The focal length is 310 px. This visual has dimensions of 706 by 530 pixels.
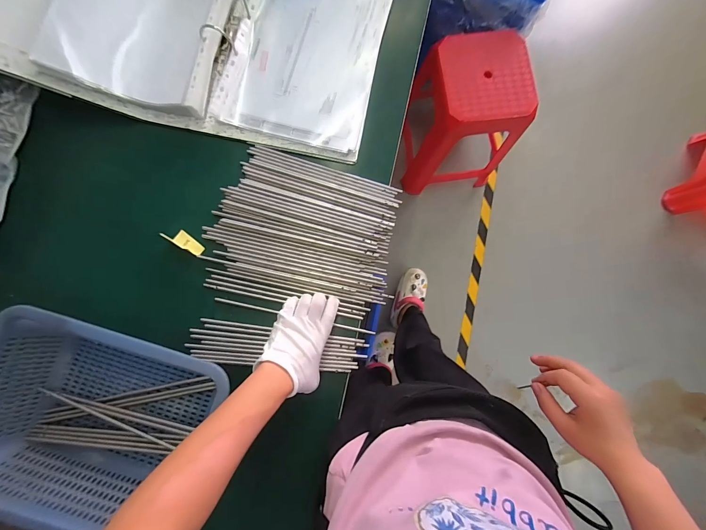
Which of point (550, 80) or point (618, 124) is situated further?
point (550, 80)

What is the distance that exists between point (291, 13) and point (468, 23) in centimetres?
68.4

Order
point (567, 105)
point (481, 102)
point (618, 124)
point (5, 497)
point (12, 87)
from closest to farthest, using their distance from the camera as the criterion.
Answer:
1. point (5, 497)
2. point (12, 87)
3. point (481, 102)
4. point (618, 124)
5. point (567, 105)

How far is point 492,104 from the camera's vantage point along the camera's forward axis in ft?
2.694

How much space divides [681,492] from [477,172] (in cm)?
136.6

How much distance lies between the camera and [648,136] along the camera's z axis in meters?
1.213

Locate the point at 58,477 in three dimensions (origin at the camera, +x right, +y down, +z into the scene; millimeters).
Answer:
(-384, 276, 402)

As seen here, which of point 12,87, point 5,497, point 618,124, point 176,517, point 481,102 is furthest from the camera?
point 618,124

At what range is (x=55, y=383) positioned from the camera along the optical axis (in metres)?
0.446

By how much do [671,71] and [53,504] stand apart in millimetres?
2042

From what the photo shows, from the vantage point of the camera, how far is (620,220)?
1317 millimetres

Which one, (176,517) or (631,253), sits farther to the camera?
(631,253)

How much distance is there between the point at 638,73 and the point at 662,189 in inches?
19.11

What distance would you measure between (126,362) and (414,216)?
39.79 inches

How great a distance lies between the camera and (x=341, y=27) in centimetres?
52.1

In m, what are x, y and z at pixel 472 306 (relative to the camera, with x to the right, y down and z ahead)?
(0.459, 0.158, 1.188)

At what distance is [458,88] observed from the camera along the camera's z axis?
829 mm

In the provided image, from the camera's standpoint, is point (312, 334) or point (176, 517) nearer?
point (176, 517)

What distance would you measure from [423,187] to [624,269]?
100.8 cm

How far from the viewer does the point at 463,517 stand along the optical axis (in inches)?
8.75

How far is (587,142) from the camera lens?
4.513 ft

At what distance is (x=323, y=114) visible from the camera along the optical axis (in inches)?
20.01

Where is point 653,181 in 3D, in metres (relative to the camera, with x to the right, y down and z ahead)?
(1.164, -0.322, 1.198)
